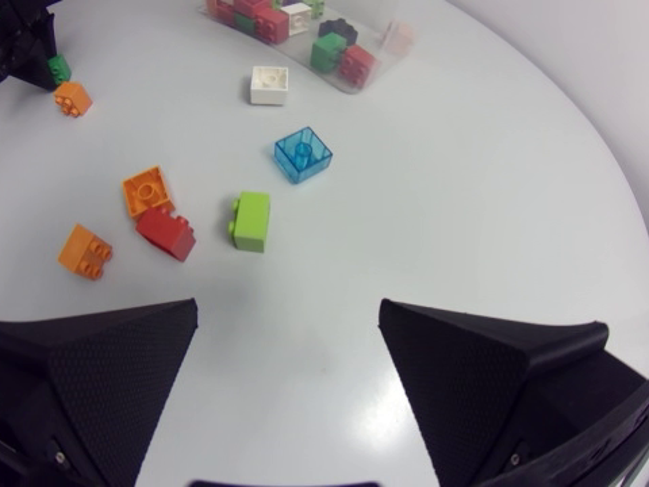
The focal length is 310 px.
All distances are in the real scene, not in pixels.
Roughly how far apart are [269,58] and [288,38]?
33 millimetres

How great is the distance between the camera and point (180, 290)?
19.5cm

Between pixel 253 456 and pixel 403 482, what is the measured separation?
11.7 cm

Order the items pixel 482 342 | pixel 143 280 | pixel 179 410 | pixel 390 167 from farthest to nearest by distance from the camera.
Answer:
pixel 390 167, pixel 143 280, pixel 179 410, pixel 482 342

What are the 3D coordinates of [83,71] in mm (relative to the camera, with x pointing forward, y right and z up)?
(234, -278, 202)

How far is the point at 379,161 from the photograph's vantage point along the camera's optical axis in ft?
0.837

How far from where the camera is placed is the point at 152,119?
0.754ft

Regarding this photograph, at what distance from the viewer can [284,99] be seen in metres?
0.246

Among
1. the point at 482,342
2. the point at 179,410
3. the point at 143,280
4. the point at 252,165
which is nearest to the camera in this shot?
the point at 482,342

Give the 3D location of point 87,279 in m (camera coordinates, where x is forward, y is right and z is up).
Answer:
(0.181, -0.177, -0.030)

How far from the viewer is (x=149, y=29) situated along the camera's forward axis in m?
0.267

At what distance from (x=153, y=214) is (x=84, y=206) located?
90 millimetres

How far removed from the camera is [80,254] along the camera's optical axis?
0.518ft

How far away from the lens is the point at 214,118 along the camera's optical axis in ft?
0.788

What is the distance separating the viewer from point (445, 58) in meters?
0.331

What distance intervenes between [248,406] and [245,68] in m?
0.298

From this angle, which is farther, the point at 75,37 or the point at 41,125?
the point at 75,37

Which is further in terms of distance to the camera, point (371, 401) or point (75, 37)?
point (75, 37)

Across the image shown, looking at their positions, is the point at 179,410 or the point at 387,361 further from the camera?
the point at 387,361

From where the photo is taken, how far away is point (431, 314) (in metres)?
0.088

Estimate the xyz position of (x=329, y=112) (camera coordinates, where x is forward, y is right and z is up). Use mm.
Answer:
(262, 6, 118)

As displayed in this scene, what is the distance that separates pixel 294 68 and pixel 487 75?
277 mm

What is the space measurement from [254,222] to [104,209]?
0.435 feet
